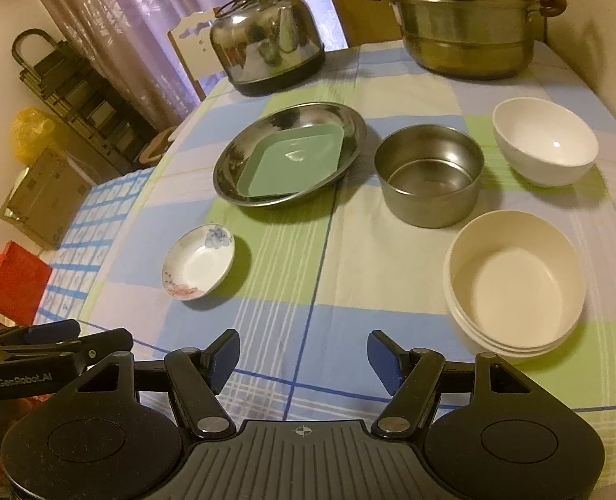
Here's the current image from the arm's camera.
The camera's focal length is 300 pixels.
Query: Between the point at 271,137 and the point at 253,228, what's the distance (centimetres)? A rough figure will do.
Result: 17 cm
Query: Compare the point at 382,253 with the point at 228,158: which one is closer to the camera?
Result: the point at 382,253
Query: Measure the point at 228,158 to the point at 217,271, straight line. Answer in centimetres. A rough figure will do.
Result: 18 cm
